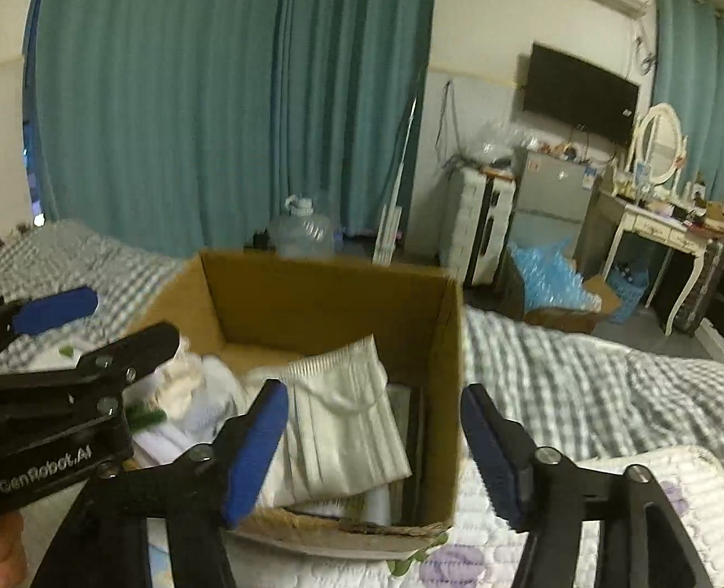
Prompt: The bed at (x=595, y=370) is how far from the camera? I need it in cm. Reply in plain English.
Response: The bed at (x=595, y=370) is at a depth of 32.7 cm.

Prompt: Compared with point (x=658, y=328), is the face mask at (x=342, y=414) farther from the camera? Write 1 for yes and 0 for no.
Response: 0

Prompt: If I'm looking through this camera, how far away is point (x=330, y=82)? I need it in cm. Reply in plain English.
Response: The camera is separated from point (x=330, y=82) by 171.4 cm.

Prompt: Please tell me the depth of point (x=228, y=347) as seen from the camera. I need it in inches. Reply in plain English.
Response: Measured from the camera, point (x=228, y=347) is 12.6 in away.

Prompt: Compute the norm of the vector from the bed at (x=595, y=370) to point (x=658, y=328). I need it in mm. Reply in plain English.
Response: The vector from the bed at (x=595, y=370) to point (x=658, y=328) has a length of 1992 mm.

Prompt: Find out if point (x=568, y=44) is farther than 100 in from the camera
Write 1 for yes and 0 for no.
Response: 0

